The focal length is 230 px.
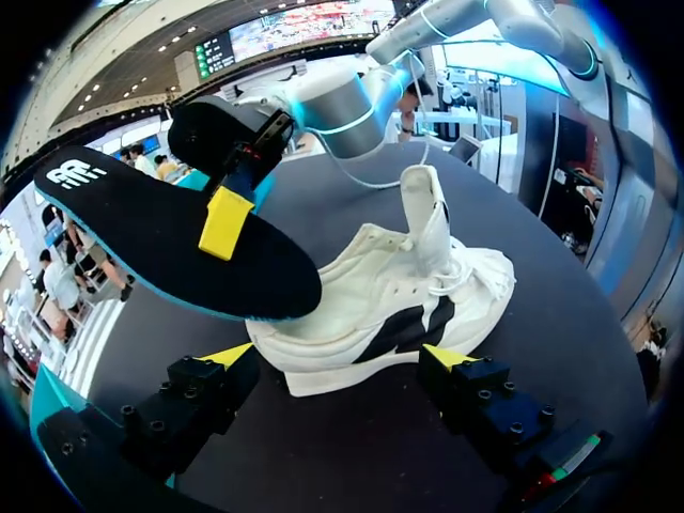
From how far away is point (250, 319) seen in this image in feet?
0.373

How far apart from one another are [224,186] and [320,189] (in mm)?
484

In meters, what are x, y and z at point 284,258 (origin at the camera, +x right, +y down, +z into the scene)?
(-0.039, -0.003, 0.158)

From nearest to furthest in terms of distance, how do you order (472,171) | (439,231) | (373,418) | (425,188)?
(439,231) → (425,188) → (373,418) → (472,171)

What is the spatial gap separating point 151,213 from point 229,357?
0.092 meters

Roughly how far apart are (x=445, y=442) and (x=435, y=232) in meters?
0.180

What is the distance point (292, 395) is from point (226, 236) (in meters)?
0.170

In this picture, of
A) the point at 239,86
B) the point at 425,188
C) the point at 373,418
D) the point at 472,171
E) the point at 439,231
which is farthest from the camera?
the point at 239,86

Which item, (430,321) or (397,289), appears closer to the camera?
(397,289)

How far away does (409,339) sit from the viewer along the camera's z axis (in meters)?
0.168

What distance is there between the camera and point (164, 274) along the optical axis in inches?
3.35

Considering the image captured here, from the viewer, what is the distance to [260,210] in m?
0.556

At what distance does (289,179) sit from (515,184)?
6.283 ft

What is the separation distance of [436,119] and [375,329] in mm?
2309

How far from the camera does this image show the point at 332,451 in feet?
0.485

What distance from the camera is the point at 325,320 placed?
6.90 inches

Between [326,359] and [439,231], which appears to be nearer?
[439,231]

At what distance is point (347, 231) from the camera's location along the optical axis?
403 millimetres

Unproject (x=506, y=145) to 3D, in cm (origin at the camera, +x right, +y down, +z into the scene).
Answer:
(144.9, -101.1, 137.6)

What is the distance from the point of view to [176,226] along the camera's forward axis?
0.103 metres

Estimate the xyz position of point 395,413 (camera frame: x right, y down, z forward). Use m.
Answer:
(0.051, 0.138, 0.168)

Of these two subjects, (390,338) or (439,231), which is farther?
(390,338)

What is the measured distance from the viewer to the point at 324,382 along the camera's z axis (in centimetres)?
18.9
